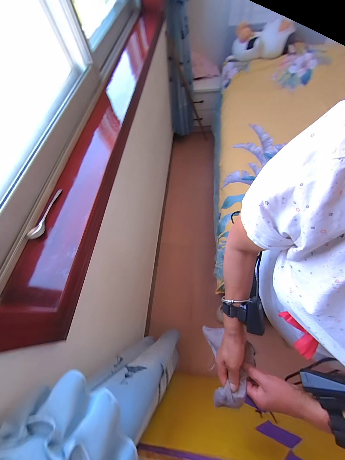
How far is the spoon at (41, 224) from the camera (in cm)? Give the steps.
Edge pixels: (62, 190), (27, 239)
Real size across the line of sight ≈ 15.7 cm
Size in pixels = √((62 - 27)² + (239 - 190)²) = 60 px
Focal length ≈ 170 px
Distance = focal length × real size / size in pixels = 170 × 15.7 / 60 = 44.5 cm
